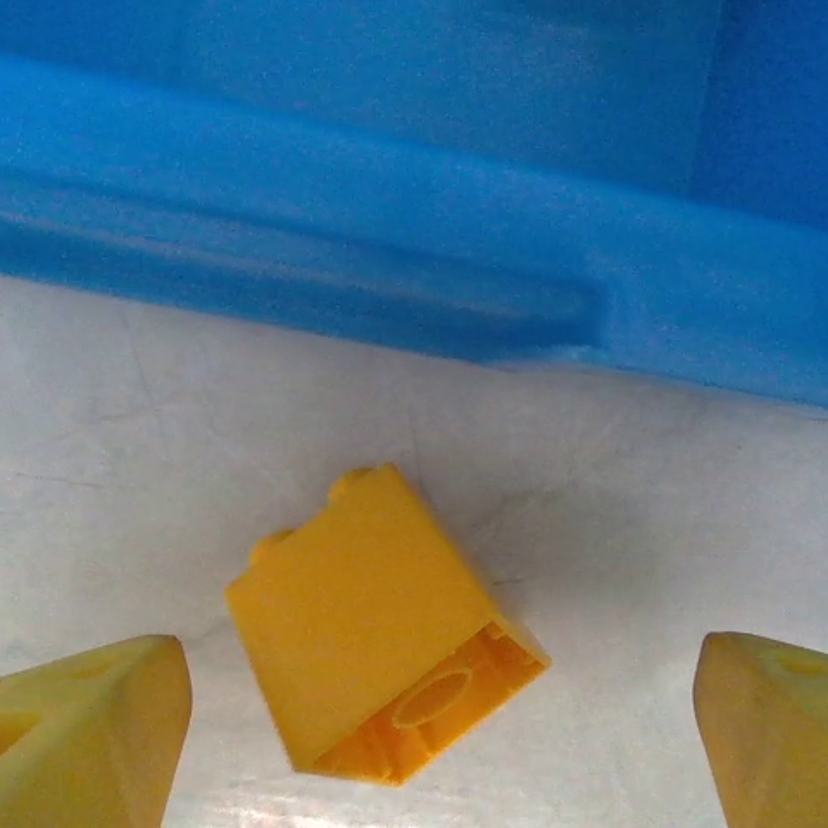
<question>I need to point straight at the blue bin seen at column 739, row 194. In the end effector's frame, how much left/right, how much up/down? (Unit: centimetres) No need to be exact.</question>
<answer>4 right and 6 up</answer>
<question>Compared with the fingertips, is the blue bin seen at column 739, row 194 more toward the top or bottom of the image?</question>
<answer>top</answer>
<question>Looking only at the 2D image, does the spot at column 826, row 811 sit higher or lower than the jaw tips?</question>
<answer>lower</answer>
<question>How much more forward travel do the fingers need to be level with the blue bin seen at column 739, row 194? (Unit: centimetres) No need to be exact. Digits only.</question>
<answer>3</answer>
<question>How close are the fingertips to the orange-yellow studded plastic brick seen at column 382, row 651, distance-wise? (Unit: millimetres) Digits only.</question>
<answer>11</answer>
